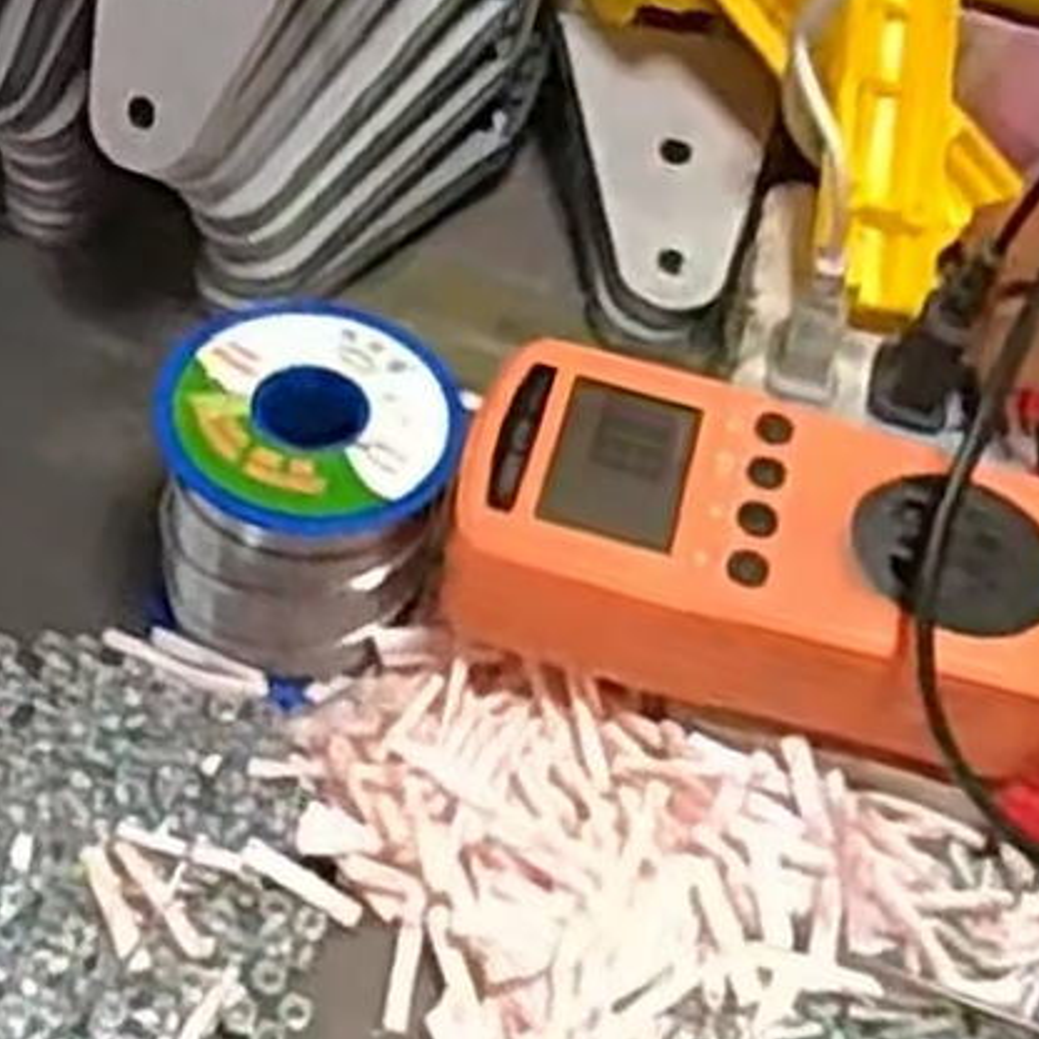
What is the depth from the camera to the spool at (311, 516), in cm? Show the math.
Edge pixels: (308, 302), (308, 683)
Actual size across the view ≈ 8.6 cm
Size in the image = 683 - 302 = 381 px
Focal length ≈ 1970 px
Distance from the camera = focal length · actual size / size in the image = 1970 · 8.6 / 381 = 44.5 cm
